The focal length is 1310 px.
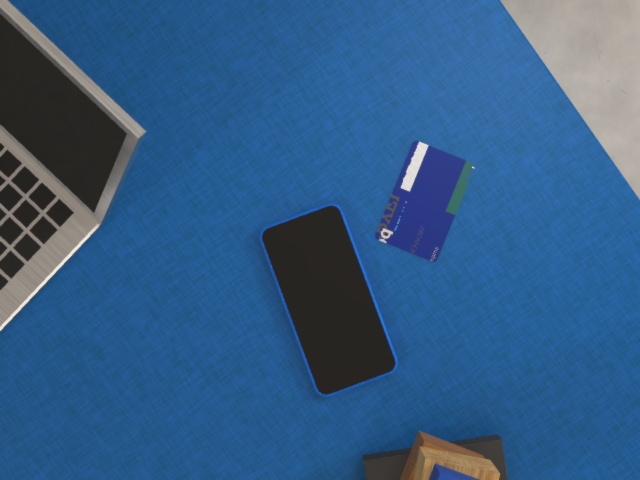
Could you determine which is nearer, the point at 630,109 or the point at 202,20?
the point at 202,20

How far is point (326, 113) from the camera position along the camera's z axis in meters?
1.056

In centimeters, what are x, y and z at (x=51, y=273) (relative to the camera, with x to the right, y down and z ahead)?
(-21.5, 2.7, 104.6)

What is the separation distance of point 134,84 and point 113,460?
0.999ft

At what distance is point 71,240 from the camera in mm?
1045

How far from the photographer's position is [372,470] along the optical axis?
1.032 m

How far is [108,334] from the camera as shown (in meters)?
1.058

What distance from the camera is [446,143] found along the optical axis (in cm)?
105.6

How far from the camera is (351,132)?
1056mm

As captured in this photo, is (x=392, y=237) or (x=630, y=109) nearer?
(x=392, y=237)

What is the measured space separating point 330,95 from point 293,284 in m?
0.155

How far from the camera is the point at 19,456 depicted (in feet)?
3.474

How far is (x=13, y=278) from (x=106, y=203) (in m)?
0.109

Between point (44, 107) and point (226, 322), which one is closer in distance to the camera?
point (44, 107)

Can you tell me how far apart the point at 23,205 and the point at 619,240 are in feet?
1.574

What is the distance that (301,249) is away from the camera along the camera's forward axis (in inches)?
41.29

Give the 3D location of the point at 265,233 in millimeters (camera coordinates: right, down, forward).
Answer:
(-44, -5, 1049)
